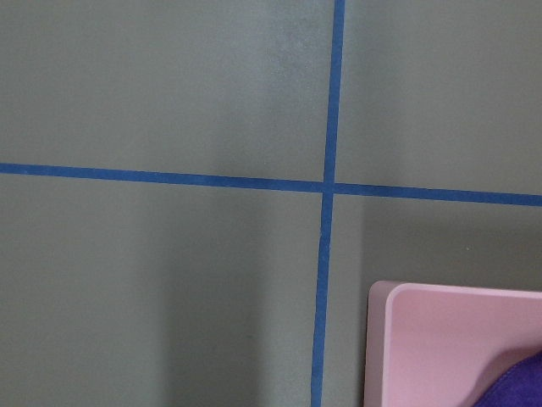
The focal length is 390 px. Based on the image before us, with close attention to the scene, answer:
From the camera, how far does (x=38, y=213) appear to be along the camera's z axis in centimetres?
37.3

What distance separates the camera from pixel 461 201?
353mm

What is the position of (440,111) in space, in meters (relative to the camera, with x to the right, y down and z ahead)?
(0.155, -0.084, 0.361)

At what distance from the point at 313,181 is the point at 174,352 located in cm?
20.1

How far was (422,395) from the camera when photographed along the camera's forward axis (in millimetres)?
338

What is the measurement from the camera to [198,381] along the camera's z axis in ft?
1.15

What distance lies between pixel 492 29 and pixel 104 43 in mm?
370

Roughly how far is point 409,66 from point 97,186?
314 millimetres

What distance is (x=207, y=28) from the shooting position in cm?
37.9

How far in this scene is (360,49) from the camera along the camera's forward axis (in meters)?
0.37

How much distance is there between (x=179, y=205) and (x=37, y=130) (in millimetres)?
159

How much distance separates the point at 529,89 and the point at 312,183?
0.22 metres

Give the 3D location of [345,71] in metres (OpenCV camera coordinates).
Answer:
(0.069, -0.123, 0.369)

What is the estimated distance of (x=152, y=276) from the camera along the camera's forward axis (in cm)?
36.2

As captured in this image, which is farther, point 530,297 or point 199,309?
point 199,309

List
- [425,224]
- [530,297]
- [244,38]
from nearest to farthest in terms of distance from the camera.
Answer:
[530,297], [425,224], [244,38]

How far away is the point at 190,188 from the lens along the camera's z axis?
1.204ft

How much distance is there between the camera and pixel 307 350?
349 mm

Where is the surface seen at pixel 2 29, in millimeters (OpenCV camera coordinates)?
(-270, -174, 391)

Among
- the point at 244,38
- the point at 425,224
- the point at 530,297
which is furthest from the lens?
the point at 244,38

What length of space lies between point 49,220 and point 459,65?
1.350 feet

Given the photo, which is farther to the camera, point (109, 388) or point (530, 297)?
point (109, 388)
